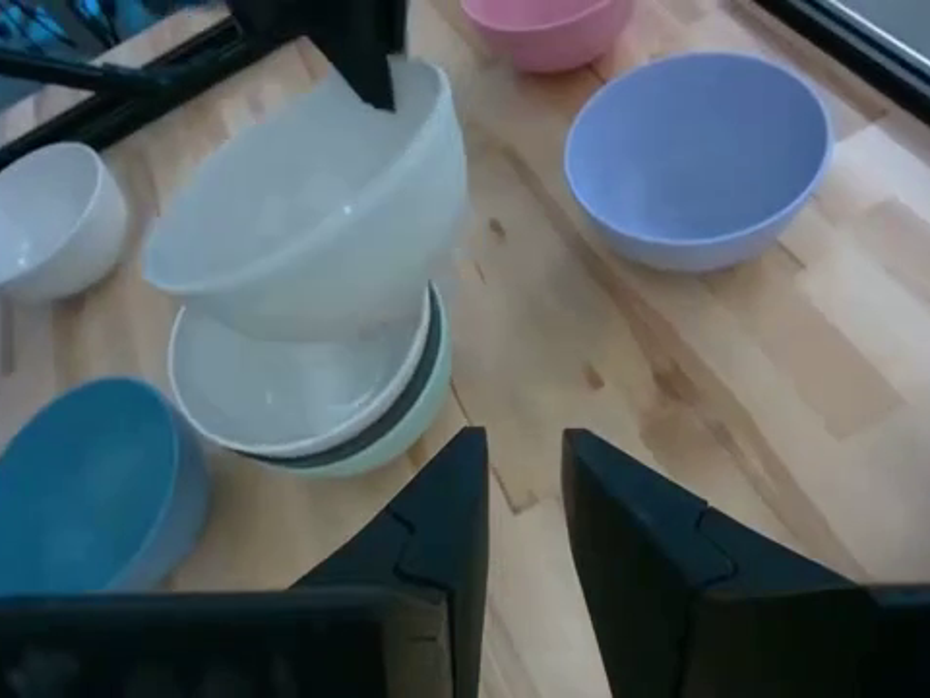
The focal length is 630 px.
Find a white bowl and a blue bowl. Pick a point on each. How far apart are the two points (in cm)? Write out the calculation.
White bowl: at (281, 268), depth ~ 22.2 cm
Blue bowl: at (88, 514), depth ~ 43.1 cm
Offset across the image ~ 24.6 cm
Depth offset = 43.1 - 22.2 = 20.9 cm
Straight-line distance = sqrt(offset across the image**2 + depth offset**2) = sqrt(24.6**2 + 20.9**2) = 32.3 cm
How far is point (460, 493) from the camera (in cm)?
7.8
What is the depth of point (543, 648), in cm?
33.0
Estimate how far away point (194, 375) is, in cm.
34.5
